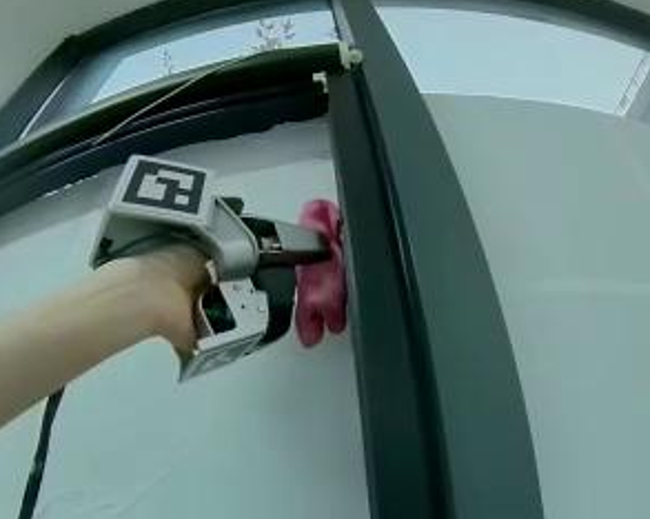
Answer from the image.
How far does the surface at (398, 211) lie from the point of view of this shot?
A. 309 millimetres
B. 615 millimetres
A
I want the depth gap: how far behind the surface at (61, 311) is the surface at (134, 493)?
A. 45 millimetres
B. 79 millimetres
B
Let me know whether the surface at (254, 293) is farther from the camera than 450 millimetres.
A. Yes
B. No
B
